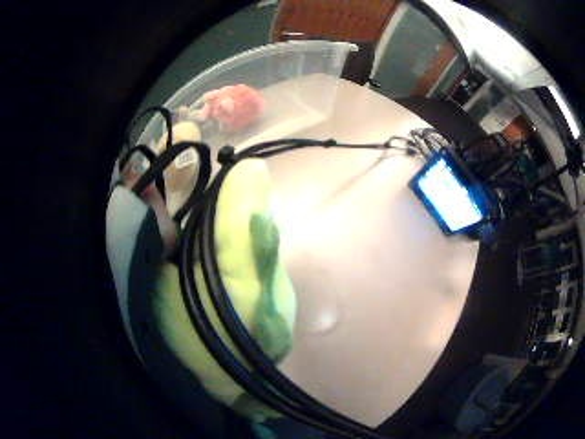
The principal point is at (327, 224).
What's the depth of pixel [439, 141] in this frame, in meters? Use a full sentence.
Relative to the camera, pixel [439, 141] sits at a depth of 0.302 meters.
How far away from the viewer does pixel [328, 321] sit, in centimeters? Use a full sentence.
Relative to the camera, pixel [328, 321] sits at a depth of 15.3 centimeters.
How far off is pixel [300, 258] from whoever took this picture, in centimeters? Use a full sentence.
Pixel [300, 258] lies at roughly 17.6 centimeters from the camera.
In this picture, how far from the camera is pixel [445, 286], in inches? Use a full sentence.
The depth of pixel [445, 286] is 7.0 inches.
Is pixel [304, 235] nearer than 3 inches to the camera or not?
no
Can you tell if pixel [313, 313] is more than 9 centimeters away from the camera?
yes
